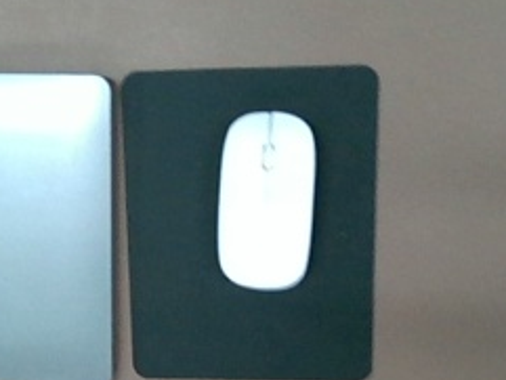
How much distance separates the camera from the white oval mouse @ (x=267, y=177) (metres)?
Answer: I'd estimate 0.52 m.
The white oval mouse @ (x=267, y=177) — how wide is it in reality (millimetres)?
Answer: Something like 61 mm.
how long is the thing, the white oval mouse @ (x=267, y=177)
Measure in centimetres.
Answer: It's about 11 cm long.
